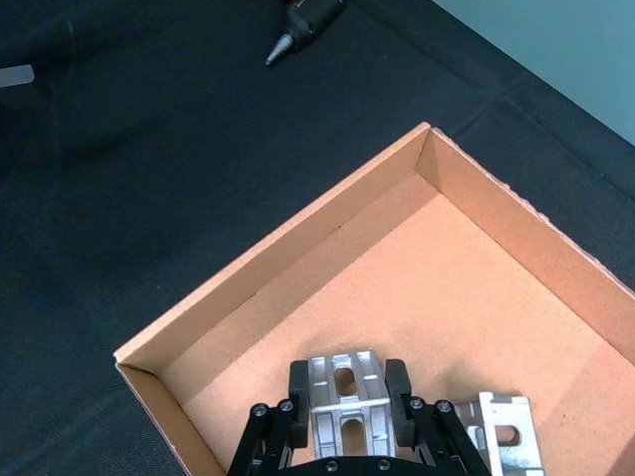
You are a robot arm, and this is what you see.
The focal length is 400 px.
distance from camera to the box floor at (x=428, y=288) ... 223 millimetres
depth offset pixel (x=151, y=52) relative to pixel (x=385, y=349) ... 88 millimetres
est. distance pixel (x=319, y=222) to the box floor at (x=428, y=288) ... 73 millimetres
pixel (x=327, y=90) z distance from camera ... 285 millimetres
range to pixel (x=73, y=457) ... 186 millimetres
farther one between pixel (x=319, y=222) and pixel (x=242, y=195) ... Pixel (x=242, y=195)
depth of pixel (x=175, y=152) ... 260 millimetres
